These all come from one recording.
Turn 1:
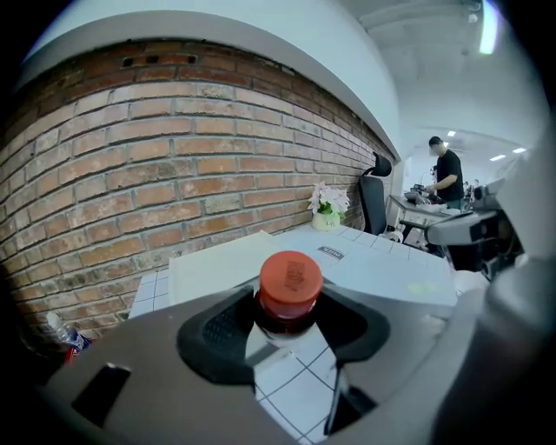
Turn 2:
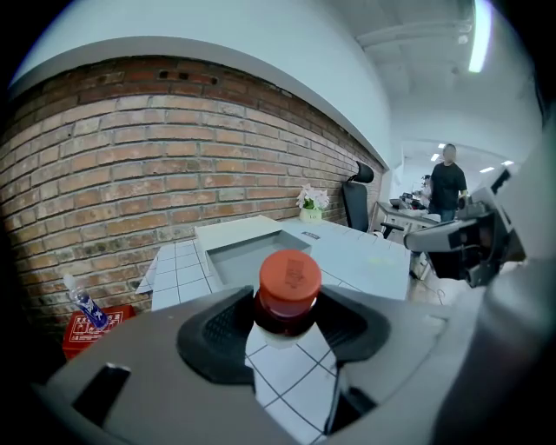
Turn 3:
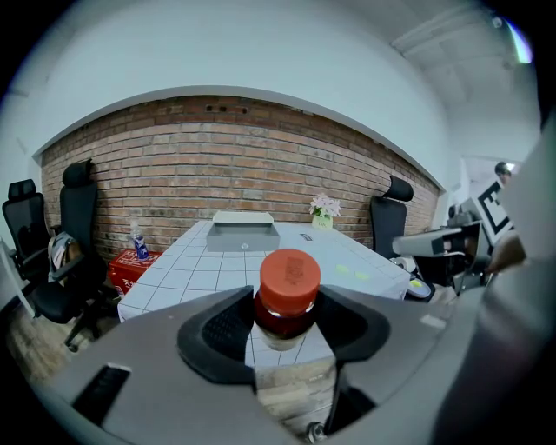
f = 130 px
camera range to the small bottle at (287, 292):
6.3 centimetres
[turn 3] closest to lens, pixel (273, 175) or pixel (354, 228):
pixel (273, 175)
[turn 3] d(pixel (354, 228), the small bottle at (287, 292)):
108.9 centimetres
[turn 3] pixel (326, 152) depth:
74.6 centimetres
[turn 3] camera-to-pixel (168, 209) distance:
61.9 centimetres
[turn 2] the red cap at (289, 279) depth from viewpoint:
5.6 centimetres
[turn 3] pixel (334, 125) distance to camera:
70.0 centimetres
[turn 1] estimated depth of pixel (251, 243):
31.1 centimetres
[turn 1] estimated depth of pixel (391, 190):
201.1 centimetres
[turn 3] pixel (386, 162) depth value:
88.0 centimetres
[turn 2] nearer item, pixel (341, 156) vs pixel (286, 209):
pixel (286, 209)
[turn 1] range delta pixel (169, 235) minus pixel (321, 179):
-32.9 centimetres
